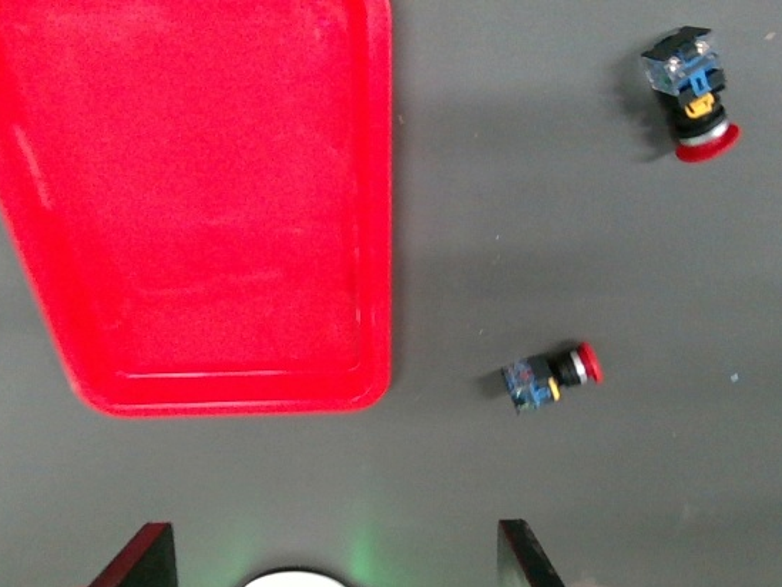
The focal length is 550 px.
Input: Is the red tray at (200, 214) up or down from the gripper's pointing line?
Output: Up
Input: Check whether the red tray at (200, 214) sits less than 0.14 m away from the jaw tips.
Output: No
